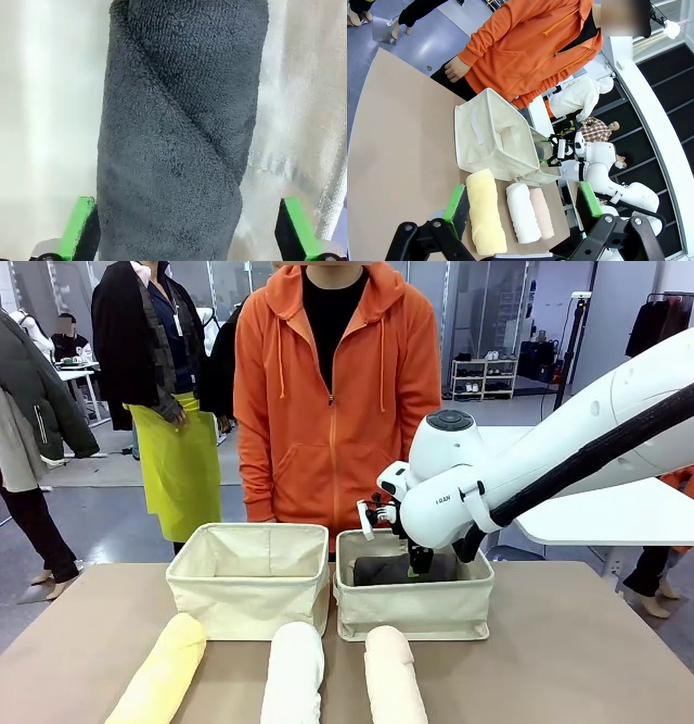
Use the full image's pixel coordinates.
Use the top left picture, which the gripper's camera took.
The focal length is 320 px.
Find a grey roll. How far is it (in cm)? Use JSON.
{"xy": [175, 131], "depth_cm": 14.9}
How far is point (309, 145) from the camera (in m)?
0.177
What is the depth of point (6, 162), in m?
0.189
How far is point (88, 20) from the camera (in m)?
0.182
